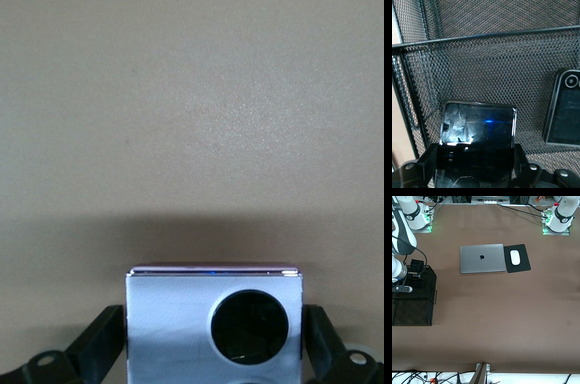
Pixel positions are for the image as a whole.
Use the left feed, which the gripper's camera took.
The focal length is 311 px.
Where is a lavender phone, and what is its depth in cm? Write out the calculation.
Location: (215, 320)
Edges: (127, 323), (301, 323)
Apparent size = 301 - 127 = 174 px
Actual size ≈ 7.2 cm
Depth = focal length · actual size / apparent size = 311 · 7.2 / 174 = 12.9 cm
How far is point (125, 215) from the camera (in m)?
0.140
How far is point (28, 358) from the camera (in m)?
0.141
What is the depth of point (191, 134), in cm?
13.9
